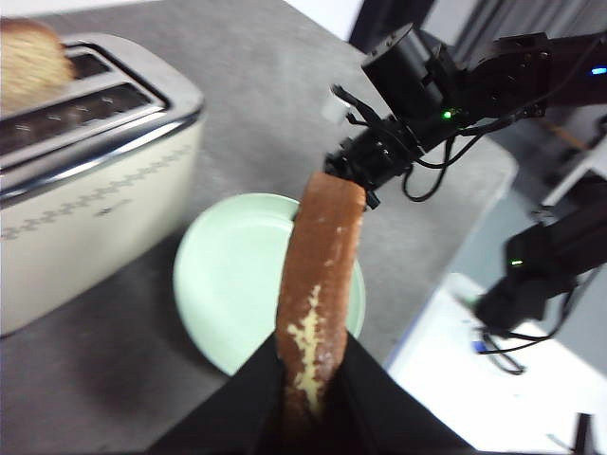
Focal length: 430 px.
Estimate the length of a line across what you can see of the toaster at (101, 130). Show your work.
Actual size ≈ 24.2 cm
Edge pixels: (101, 33), (101, 280)
Size in pixels = 280 - 33 = 247 px
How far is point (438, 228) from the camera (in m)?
0.710
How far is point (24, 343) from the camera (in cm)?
39.1
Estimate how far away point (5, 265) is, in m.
0.313
